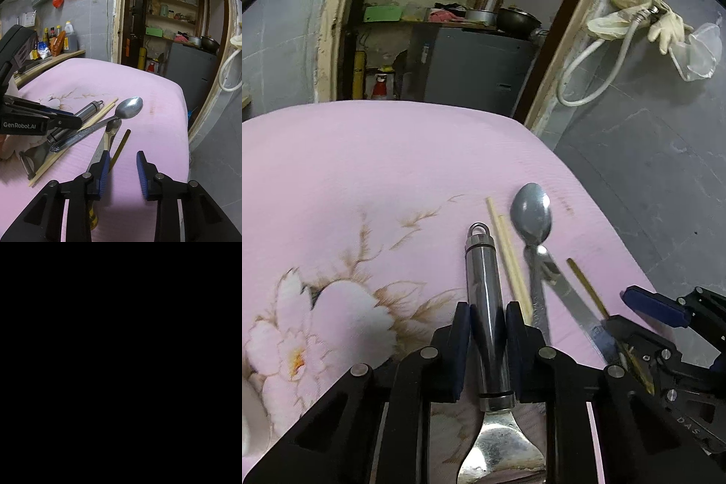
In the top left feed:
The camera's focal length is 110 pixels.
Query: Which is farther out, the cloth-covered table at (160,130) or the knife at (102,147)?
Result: cloth-covered table
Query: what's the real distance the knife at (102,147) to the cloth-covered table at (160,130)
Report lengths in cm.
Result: 8.9
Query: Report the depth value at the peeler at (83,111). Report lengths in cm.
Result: 17.4
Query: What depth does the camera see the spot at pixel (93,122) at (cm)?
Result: 17.4
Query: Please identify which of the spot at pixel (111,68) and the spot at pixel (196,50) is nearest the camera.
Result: spot at pixel (111,68)
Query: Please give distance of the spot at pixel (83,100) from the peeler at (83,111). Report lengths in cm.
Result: 5.1
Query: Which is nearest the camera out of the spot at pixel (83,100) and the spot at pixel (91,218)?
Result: spot at pixel (91,218)
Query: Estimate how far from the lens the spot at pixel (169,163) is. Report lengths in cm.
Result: 12.7
